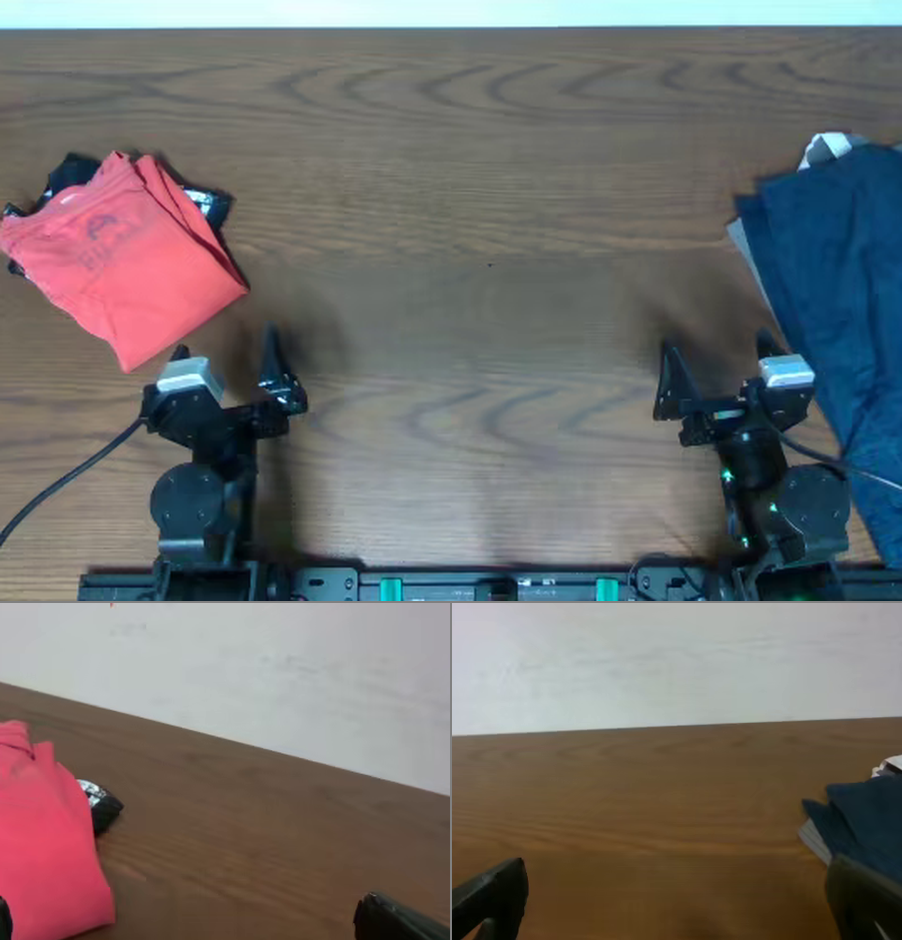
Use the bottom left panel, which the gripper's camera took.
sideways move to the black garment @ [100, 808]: left by 8 cm
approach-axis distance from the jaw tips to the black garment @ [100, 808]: 23 cm
